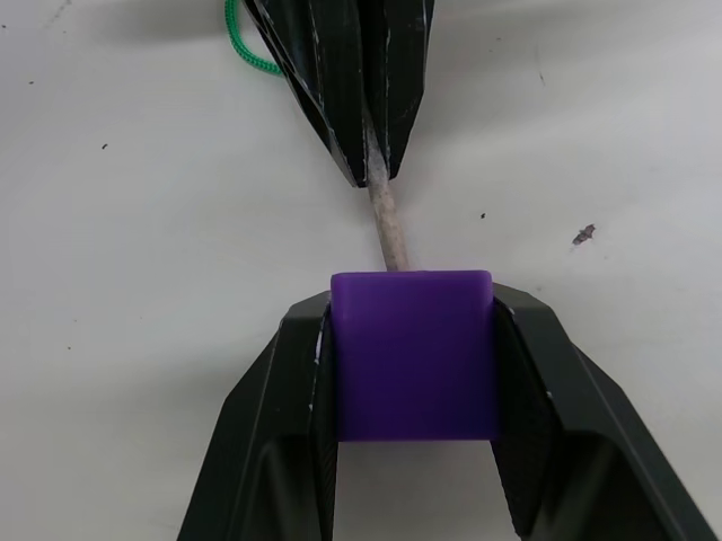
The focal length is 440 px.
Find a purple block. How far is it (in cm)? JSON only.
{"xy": [414, 355], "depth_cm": 7.6}
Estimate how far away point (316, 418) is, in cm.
6.2
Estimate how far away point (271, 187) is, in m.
0.107
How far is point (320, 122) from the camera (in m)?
0.090
